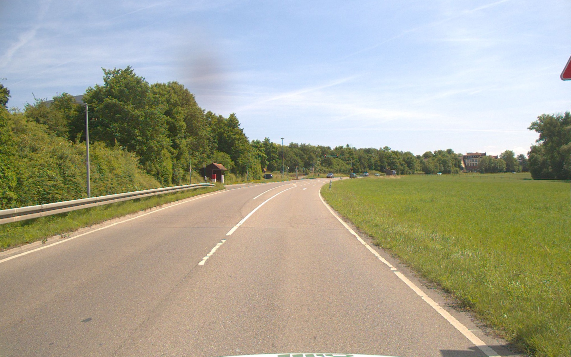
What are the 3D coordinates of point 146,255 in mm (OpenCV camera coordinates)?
(-2710, 1444, 9081)

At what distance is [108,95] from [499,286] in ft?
152

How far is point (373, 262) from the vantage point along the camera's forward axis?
8.61 metres

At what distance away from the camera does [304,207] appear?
23912mm

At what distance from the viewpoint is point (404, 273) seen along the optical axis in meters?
7.73

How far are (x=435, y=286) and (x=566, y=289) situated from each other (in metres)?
1.65

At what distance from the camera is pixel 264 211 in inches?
792

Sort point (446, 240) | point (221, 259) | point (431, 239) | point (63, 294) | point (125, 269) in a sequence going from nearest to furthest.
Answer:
point (63, 294), point (125, 269), point (221, 259), point (446, 240), point (431, 239)

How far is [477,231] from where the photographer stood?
1270 centimetres

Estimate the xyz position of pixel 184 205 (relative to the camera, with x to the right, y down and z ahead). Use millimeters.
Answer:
(-5362, 1436, 24460)

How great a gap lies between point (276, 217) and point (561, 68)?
527 inches

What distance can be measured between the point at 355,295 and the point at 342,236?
240 inches

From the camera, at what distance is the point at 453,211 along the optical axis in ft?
60.0

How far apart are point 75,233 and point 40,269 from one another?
4931 millimetres

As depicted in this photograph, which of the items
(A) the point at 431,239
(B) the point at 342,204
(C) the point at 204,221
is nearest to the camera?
(A) the point at 431,239

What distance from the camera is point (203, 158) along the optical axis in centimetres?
6934

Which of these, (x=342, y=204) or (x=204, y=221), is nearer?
(x=204, y=221)

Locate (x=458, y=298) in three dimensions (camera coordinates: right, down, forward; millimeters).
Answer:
(2117, 1474, 6033)

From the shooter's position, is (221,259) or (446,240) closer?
(221,259)

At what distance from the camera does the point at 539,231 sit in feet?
40.3

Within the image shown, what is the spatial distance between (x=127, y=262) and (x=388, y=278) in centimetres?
446

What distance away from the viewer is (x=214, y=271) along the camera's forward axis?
7523mm
